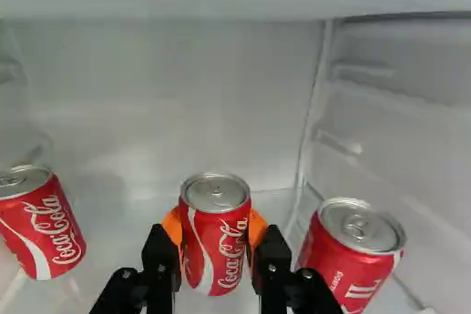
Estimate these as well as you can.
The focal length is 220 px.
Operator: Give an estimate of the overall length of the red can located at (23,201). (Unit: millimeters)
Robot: 111 millimeters.
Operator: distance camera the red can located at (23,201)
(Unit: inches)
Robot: 6.8 inches.
